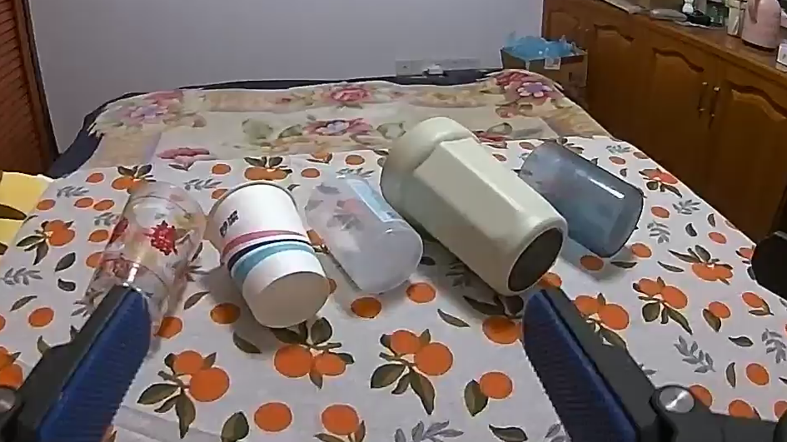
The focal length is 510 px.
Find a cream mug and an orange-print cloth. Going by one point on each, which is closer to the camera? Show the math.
Cream mug: pixel (476, 212), depth ≈ 33.3 cm
Orange-print cloth: pixel (343, 433), depth ≈ 24.4 cm
Comparison: 24.4 < 33.3
Answer: orange-print cloth
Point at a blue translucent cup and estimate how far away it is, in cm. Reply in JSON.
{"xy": [585, 196], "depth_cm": 36.9}
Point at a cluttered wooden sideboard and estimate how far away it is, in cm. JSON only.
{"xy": [718, 67], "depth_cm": 126.9}
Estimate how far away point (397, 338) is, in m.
0.310
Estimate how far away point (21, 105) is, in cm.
111.6
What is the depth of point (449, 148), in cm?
37.4
